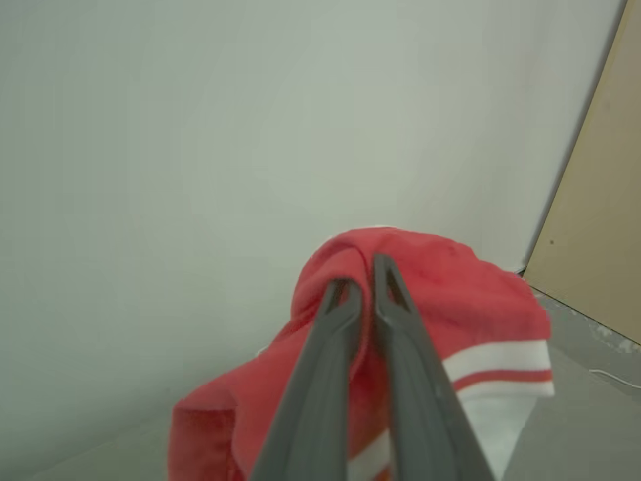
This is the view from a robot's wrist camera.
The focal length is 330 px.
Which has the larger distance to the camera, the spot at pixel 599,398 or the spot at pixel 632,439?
the spot at pixel 599,398
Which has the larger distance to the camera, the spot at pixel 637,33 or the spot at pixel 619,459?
the spot at pixel 637,33
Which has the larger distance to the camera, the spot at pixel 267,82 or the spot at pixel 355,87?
the spot at pixel 355,87
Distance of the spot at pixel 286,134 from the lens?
around 51.2 cm
